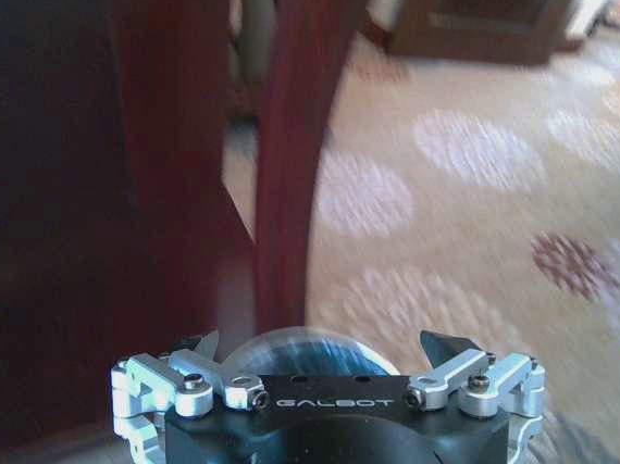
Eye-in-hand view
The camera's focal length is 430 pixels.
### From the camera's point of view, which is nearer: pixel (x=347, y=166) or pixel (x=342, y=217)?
pixel (x=342, y=217)

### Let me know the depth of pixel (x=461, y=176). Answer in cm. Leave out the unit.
124.0

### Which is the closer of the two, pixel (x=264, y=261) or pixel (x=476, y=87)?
pixel (x=264, y=261)

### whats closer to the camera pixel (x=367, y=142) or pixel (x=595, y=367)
pixel (x=595, y=367)

